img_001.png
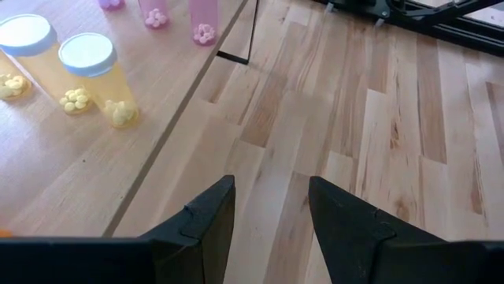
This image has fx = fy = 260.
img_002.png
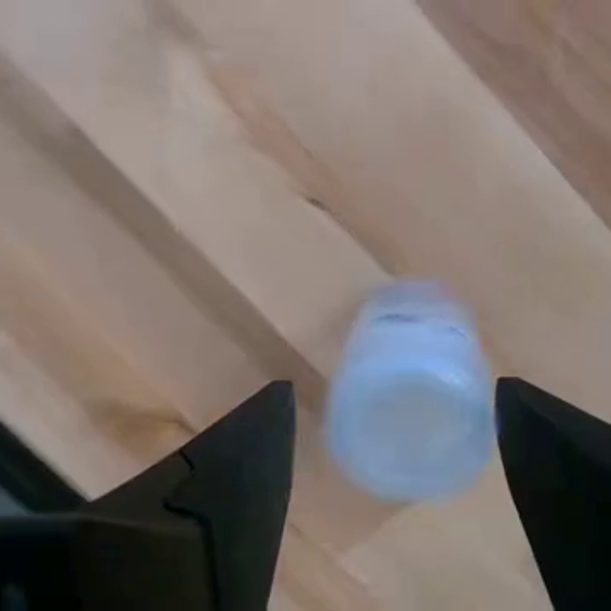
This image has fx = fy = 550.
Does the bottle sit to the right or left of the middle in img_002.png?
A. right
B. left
A.
